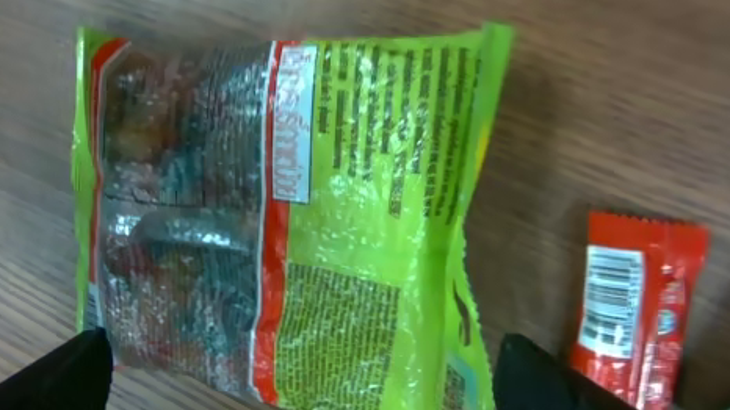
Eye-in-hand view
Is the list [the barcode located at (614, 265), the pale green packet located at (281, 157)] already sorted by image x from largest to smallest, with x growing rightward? yes
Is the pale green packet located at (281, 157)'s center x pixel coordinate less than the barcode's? yes
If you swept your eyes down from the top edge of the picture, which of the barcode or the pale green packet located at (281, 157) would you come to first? the pale green packet
